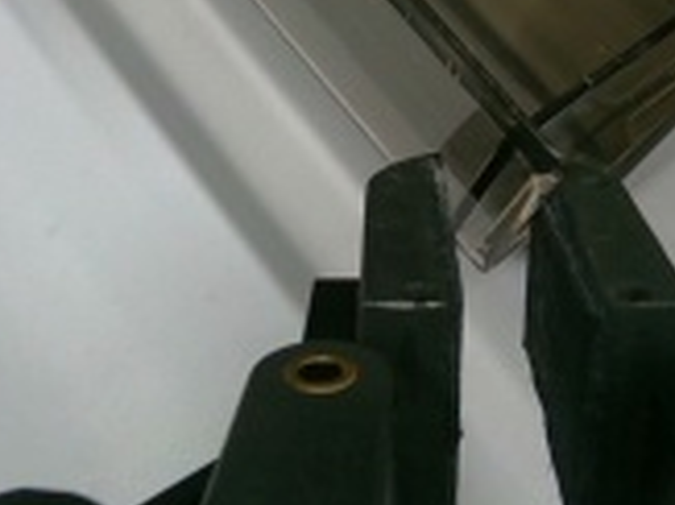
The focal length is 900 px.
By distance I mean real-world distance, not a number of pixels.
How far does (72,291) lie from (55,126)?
0.03m

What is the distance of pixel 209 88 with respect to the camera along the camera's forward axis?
0.16 m

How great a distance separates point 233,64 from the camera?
16.3 cm

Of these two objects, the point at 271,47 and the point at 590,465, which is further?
the point at 271,47

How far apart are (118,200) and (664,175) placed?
0.10m

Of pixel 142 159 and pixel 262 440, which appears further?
pixel 142 159

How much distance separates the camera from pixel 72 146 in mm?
154

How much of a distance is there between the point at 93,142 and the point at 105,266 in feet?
0.07

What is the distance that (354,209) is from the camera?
0.16 m

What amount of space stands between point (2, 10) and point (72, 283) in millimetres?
53

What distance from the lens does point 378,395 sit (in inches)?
2.66

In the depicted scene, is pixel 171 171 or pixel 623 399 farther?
pixel 171 171

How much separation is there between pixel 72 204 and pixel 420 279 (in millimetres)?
89

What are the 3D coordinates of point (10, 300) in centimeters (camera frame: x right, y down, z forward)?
(-5.0, 0.7, 14.4)

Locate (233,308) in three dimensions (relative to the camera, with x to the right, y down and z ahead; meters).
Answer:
(-0.016, 0.009, 0.148)

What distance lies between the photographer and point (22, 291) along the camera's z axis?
0.475ft

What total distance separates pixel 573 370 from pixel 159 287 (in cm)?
8.5

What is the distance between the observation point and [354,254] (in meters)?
0.15

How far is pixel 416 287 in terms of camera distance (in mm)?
76

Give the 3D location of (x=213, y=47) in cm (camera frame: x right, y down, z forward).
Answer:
(-2.2, -3.7, 16.3)

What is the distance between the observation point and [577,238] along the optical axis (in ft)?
0.27
